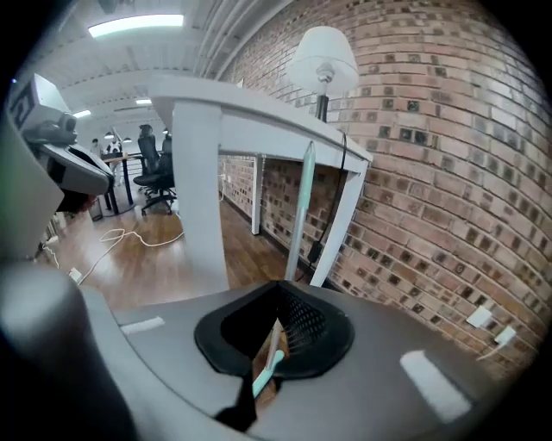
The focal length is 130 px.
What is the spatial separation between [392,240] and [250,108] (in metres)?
0.616

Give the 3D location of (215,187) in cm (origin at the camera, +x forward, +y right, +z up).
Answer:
(14.9, -7.7, 3.7)

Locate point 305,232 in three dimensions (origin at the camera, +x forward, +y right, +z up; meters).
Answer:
(0.791, 0.174, -0.097)

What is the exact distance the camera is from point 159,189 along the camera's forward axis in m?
1.343

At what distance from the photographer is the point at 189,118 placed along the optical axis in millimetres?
99

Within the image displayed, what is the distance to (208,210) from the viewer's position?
0.511 feet

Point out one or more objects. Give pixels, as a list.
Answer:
- broom handle (299, 208)

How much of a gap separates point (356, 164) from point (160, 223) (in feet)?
5.725

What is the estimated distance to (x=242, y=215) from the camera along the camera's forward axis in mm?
1516

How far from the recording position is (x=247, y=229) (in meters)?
1.300

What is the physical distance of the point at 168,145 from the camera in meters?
1.412

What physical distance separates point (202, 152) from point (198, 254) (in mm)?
138

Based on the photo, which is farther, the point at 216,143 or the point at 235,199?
the point at 235,199

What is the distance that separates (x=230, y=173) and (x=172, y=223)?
3.104ft

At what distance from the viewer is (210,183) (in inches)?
5.68

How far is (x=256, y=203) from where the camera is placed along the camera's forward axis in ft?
3.573

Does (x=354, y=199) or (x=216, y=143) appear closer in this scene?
(x=216, y=143)

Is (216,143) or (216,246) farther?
(216,246)
